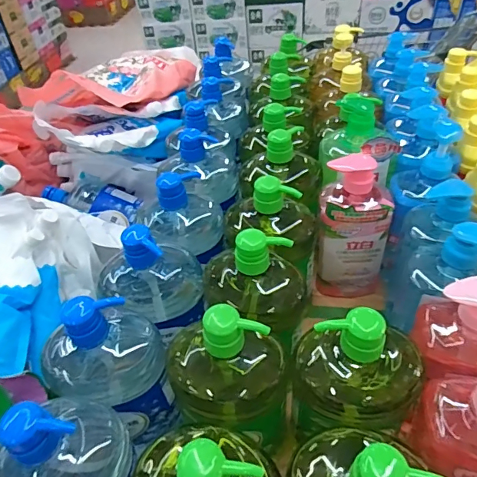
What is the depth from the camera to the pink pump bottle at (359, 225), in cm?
60.5
